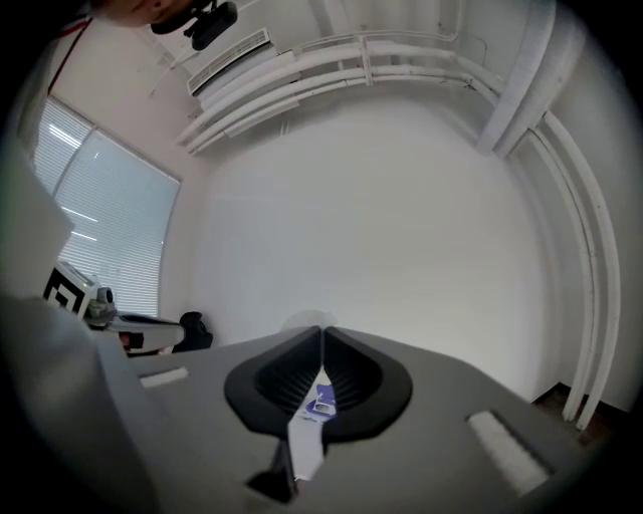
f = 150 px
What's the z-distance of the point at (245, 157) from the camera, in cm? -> 125.2 centimeters.
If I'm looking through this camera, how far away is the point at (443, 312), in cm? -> Estimated at 60.3 centimeters.
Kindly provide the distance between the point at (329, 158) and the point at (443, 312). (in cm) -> They're about 116.8 centimeters apart.
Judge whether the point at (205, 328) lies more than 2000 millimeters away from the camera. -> no
